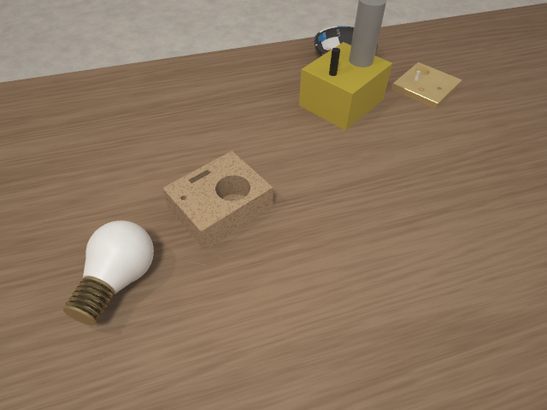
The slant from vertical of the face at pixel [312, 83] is 0 deg.
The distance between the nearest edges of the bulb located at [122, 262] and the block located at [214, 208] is 1.3 inches.
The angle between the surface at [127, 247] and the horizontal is 38 deg.
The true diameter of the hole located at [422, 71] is 0.7 inches.
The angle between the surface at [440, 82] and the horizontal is 0 deg.
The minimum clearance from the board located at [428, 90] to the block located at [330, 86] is 1.0 inches.
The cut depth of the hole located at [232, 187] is 1.0 inches.
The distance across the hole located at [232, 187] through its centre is 1.2 inches.
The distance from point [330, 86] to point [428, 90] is 5.5 inches.
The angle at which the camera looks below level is 50 deg.
